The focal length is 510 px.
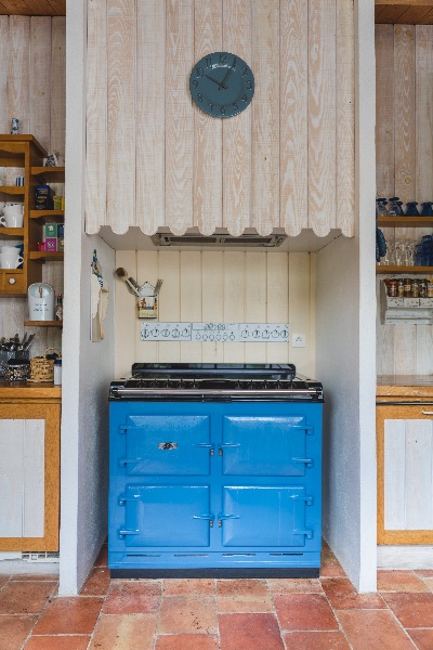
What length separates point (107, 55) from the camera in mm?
2537

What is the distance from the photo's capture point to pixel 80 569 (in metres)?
2.52

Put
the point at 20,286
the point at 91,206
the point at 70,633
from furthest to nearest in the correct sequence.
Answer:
the point at 20,286 → the point at 91,206 → the point at 70,633

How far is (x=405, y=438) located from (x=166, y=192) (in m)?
1.78

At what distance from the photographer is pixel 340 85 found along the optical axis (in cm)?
258

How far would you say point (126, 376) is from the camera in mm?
3211

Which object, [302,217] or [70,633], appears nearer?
[70,633]

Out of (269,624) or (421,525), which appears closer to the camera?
(269,624)

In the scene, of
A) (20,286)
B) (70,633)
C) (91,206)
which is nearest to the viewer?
(70,633)

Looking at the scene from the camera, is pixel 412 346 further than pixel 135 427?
Yes

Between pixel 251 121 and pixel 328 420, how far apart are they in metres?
1.76

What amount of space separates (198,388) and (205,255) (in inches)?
42.3

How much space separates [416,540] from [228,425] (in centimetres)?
117

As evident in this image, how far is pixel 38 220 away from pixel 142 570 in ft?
6.95

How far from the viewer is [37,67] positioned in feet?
10.9

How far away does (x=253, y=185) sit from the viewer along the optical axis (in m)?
2.58

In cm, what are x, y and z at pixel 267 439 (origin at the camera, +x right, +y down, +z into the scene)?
(27, 60, 265)

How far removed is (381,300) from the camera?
3.36 meters

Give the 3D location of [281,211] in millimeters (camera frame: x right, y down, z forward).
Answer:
(332, -574, 2572)

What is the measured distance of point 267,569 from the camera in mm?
2660

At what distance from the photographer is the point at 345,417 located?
272cm

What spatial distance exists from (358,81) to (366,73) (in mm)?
55

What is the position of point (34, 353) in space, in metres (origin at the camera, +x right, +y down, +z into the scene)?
(-1.18, 0.19, 3.29)
